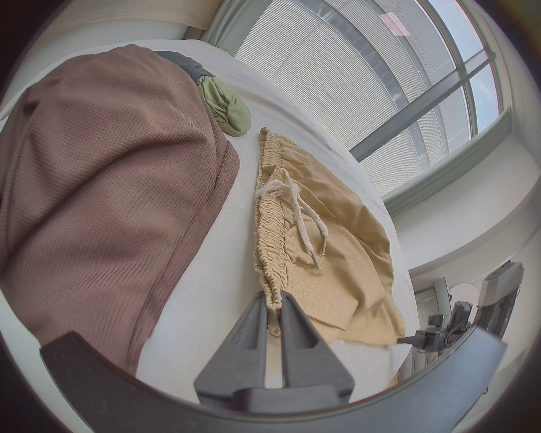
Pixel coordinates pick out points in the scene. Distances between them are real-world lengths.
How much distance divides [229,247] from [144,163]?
0.340ft

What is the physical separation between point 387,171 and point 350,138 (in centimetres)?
59.0

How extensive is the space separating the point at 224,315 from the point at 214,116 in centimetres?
26.0

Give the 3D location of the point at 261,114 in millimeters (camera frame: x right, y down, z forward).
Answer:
(-23, -258, 320)

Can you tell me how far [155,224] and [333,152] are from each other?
2.366 feet

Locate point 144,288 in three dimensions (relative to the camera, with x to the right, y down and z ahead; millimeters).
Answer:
(-78, 44, 66)

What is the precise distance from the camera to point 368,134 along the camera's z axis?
3.641 feet

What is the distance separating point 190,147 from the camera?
11.7 cm

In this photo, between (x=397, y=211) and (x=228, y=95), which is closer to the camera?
(x=228, y=95)

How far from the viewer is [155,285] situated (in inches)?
2.94

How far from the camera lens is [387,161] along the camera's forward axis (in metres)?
1.201

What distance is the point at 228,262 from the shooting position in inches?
5.13

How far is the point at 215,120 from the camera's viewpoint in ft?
0.587

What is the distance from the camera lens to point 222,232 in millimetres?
141

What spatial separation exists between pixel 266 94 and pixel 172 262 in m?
0.617

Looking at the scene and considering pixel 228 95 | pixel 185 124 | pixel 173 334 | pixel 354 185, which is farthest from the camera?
pixel 354 185

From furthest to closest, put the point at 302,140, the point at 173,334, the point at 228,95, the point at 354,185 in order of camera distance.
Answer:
the point at 354,185, the point at 302,140, the point at 228,95, the point at 173,334

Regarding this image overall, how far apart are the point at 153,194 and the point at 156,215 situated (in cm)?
1.6

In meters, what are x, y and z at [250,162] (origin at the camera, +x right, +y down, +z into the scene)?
(-0.030, -0.083, 0.213)

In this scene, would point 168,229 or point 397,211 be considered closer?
point 168,229

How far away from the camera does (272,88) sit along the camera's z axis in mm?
571

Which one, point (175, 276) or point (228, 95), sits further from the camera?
point (228, 95)

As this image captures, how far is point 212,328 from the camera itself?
3.65 inches
